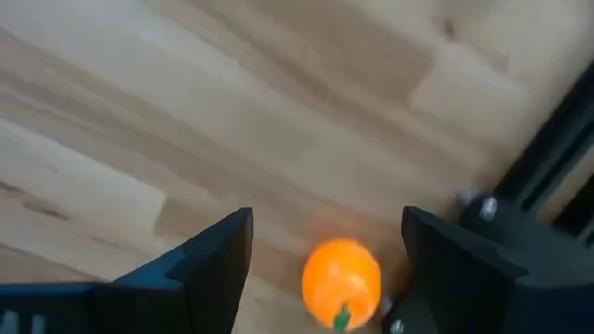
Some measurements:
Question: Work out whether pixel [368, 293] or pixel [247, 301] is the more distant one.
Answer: pixel [247, 301]

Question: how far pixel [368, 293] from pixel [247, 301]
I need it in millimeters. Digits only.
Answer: 101

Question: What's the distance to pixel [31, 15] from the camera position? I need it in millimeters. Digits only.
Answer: 179

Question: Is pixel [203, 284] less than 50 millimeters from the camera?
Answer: no

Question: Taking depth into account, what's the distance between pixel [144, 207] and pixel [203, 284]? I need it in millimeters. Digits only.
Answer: 171

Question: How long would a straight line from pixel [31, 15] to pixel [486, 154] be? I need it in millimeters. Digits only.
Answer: 297

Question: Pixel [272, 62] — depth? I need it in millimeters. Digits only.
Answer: 185

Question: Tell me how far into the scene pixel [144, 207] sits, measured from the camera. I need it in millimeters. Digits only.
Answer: 211

